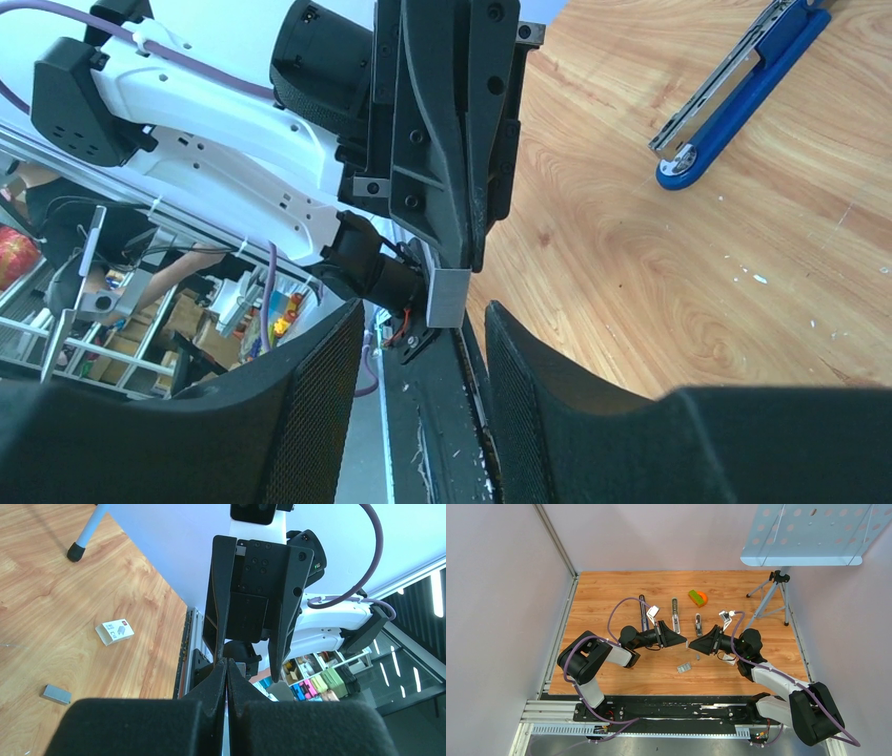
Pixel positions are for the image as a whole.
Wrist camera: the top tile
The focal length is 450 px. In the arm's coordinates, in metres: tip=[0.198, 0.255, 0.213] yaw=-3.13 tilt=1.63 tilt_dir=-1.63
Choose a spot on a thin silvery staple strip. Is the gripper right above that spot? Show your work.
Thin silvery staple strip: at (450, 298)
Going straight down, the gripper lands at: (452, 325)
Offset right in the image ~ 0.004 m
Offset up in the image ~ 0.006 m
Image right, in the arm's axes = (cos(yaw), sin(yaw)) = (cos(-3.13), sin(-3.13)) = (-1.000, -0.012)
Image up, in the arm's axes = (-sin(yaw), cos(yaw)) = (0.012, -1.000)
Move = offset right * image right + offset up * image up = 0.004 * (-1.000, -0.012) + 0.006 * (0.012, -1.000) = (-0.004, -0.006) m
New position = tip + move = (0.198, 0.255) + (-0.004, -0.006) = (0.194, 0.249) m
Length of the move = sqrt((-0.004)**2 + (-0.006)**2) = 0.007 m
Lined up (within 0.02 m)? 0.007 < 0.02, so yes
